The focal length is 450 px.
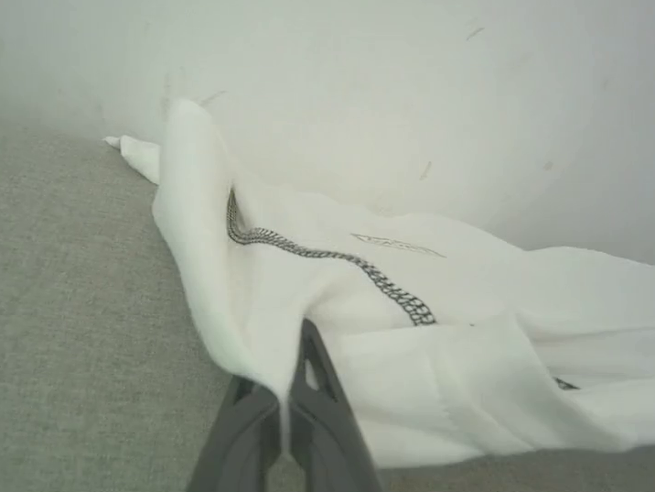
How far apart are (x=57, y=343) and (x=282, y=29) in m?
0.307

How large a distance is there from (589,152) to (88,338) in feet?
1.577

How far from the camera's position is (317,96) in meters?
0.412

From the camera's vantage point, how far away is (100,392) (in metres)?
0.155

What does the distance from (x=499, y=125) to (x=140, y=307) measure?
37.6cm

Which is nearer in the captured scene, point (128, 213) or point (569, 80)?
point (128, 213)

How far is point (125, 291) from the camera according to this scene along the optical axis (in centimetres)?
19.5

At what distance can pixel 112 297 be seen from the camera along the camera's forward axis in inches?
7.48

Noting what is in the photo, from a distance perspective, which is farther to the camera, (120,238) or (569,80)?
(569,80)

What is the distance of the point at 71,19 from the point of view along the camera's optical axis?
355 mm

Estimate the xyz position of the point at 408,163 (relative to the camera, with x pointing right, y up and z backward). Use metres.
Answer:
(0.079, 0.082, -0.460)

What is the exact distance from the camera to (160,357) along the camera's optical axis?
0.175m

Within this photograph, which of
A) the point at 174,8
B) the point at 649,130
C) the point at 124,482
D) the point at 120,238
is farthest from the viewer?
the point at 649,130

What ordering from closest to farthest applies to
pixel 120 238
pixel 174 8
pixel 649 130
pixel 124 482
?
pixel 124 482, pixel 120 238, pixel 174 8, pixel 649 130

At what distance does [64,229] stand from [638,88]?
0.485 m

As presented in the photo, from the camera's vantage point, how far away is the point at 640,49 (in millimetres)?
404

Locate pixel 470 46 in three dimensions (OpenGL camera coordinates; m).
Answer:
(0.120, 0.168, -0.393)

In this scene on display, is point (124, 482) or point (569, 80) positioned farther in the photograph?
point (569, 80)

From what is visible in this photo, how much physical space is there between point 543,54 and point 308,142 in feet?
0.714

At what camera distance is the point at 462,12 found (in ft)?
1.234

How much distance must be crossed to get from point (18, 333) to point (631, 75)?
50.3cm

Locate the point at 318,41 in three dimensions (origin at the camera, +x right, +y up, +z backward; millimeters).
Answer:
(-8, 170, -383)

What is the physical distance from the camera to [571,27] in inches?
15.30
